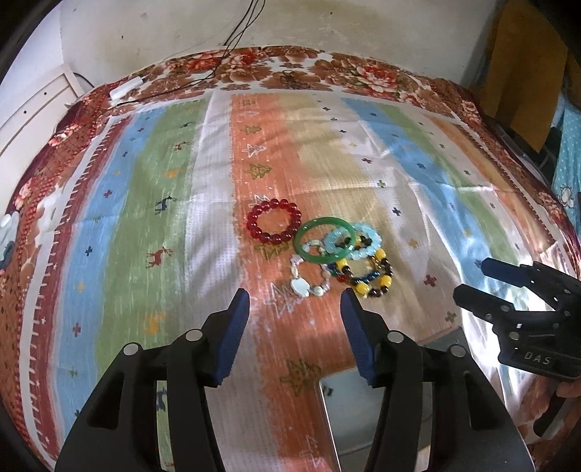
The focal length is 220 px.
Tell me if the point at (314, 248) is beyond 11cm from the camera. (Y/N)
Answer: Y
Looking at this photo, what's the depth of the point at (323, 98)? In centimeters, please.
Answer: 53.4
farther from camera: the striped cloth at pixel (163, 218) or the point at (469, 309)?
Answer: striped cloth at pixel (163, 218)
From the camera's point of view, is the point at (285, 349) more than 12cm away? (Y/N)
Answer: Y
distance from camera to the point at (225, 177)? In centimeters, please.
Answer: 31.9
